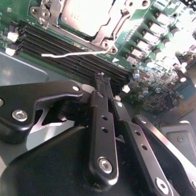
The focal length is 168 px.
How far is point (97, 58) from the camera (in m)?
0.200
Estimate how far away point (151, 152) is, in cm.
8.2
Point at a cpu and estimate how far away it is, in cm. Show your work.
Pixel: (86, 12)
Opposite edges: (66, 2), (108, 18)
Size in pixels = √((108 - 66)² + (18 - 2)²) = 45 px
Physical size ≈ 4.3 cm
Distance = focal length · physical size / size in pixels = 168 · 4.3 / 45 = 16.1 cm
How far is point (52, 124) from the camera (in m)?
0.107
